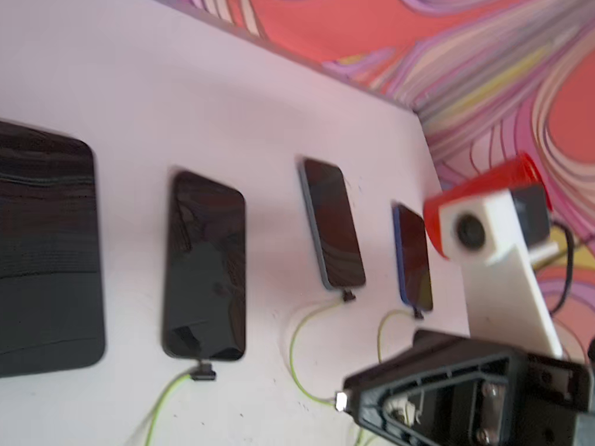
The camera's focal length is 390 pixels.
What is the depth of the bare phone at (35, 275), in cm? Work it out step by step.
Physical size ≈ 14.9 cm
Endpoints: (35, 128), (35, 373)
Size in the image = 373 − 128 = 245 px
Depth = focal length × physical size ÷ size in the image = 390 × 14.9 ÷ 245 = 23.7 cm
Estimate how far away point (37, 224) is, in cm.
24.5
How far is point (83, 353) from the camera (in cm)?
24.2
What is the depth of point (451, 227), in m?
0.21
